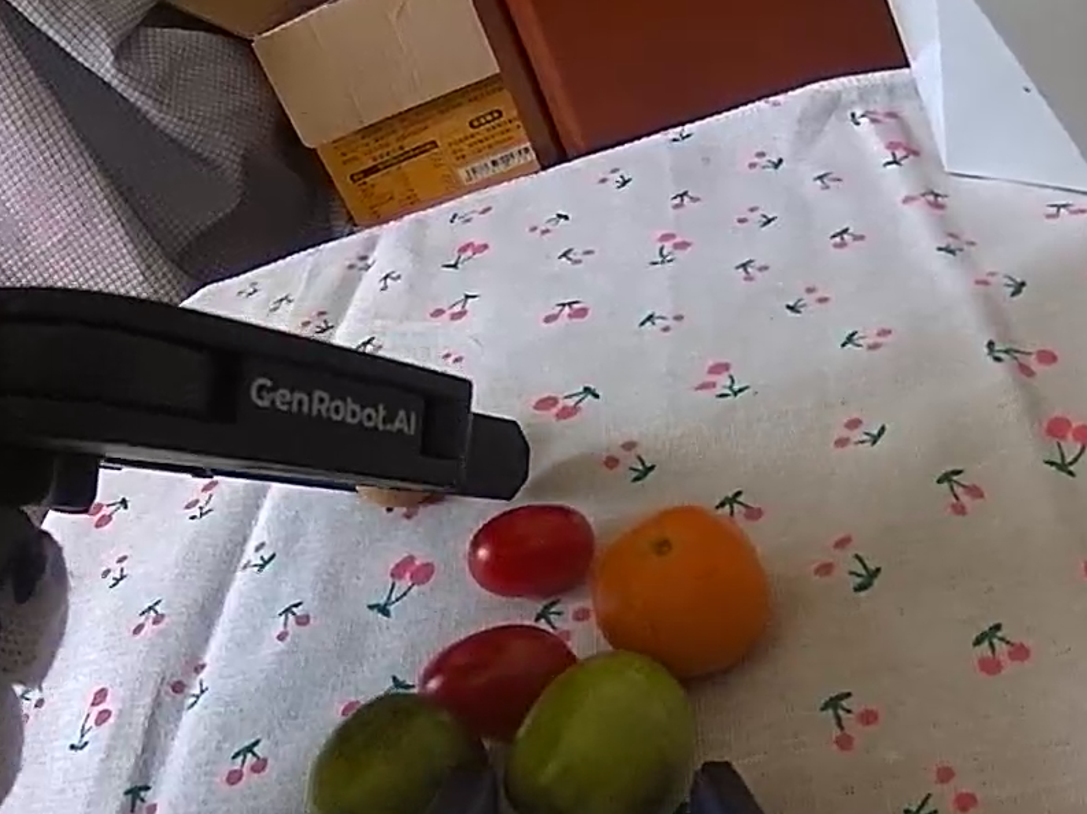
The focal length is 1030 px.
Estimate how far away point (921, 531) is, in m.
0.197
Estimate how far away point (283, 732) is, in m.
0.212
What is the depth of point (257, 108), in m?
0.481
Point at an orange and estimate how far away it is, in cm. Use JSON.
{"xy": [677, 592], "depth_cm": 17.9}
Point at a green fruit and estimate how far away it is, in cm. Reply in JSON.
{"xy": [601, 753], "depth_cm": 16.1}
